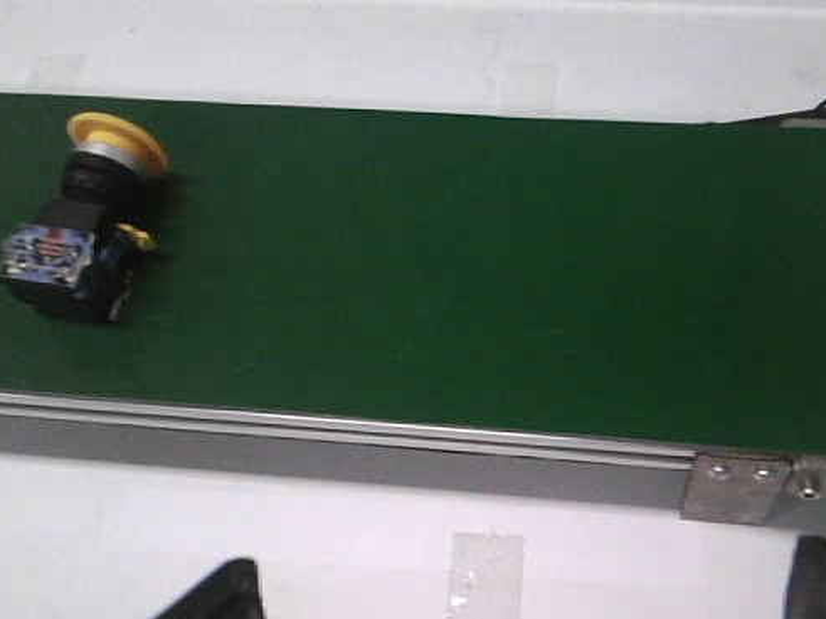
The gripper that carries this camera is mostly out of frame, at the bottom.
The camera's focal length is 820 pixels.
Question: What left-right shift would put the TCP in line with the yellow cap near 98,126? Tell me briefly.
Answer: Maybe 6.6 inches to the left.

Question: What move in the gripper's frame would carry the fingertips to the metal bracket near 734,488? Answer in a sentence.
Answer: Shift 3.0 inches to the right, 2.7 inches down and 6.6 inches forward.

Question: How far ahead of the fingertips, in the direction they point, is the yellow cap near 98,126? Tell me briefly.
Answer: 9.7 inches from the fingertips.

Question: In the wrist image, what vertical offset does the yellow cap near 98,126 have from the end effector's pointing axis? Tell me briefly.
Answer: Should be 2.0 inches up.

